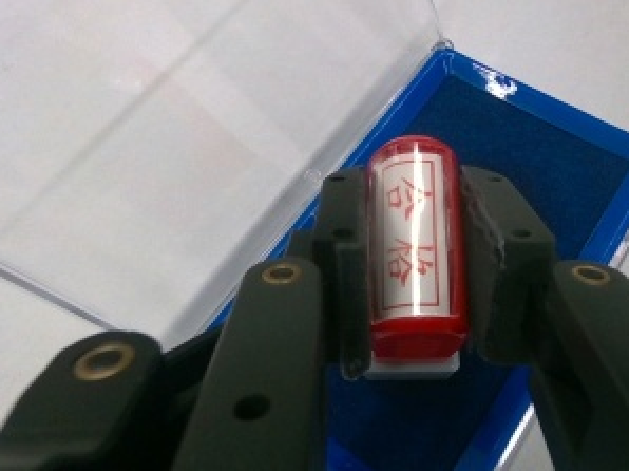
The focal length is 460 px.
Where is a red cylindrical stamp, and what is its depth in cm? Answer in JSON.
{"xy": [418, 286], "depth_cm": 9.8}
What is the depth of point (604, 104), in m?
0.166
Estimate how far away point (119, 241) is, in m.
0.158
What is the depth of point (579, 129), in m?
0.146
